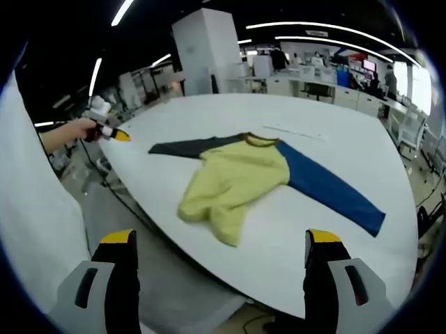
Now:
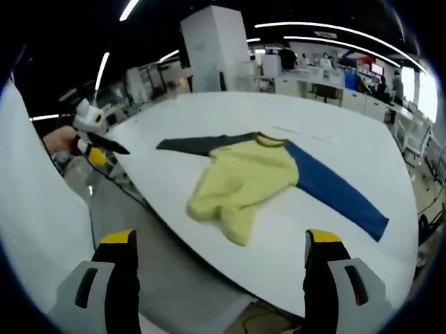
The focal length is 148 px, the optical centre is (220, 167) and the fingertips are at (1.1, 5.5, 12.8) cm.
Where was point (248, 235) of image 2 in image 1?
[239, 236]
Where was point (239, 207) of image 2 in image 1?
[228, 208]
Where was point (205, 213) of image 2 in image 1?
[194, 215]
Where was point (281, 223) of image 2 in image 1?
[272, 222]
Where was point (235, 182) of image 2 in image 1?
[224, 183]
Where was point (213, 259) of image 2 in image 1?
[204, 261]
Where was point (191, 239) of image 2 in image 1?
[182, 241]
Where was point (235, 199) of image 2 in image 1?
[224, 200]
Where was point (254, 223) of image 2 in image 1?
[244, 223]
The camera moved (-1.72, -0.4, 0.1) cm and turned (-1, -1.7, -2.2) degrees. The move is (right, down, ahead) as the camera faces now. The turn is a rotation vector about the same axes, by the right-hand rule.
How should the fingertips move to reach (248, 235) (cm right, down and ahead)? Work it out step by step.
In image 1: (239, 236)
Lens distortion: small
With the camera's turn undone = (239, 236) rotated by (1, 1.7, 2.2) degrees = (241, 234)
Parallax in x = 241 - 248 = -7 px, too small to triangulate
Estimated depth: about 28.1 cm
Right of the camera: about 5.8 cm
Down from the camera: about 14.2 cm
Offset = (right, down, depth) - fingertips = (5.8, 14.2, 28.1) - (1.1, 5.5, 12.8) = (4.7, 8.7, 15.3) cm
If I closed now, would that point be between the fingertips? no
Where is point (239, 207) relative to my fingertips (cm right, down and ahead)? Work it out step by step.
In image 1: (228, 208)
Lens distortion: small
With the camera's turn undone = (228, 208) rotated by (1, 1.7, 2.2) degrees = (231, 206)
Parallax in x = 231 - 239 = -8 px, too small to triangulate
Estimated depth: about 30.8 cm
Right of the camera: about 4.1 cm
Down from the camera: about 8.6 cm
Offset = (right, down, depth) - fingertips = (4.1, 8.6, 30.8) - (1.1, 5.5, 12.8) = (3.0, 3.1, 18.0) cm
If I closed now, would that point be between the fingertips? no
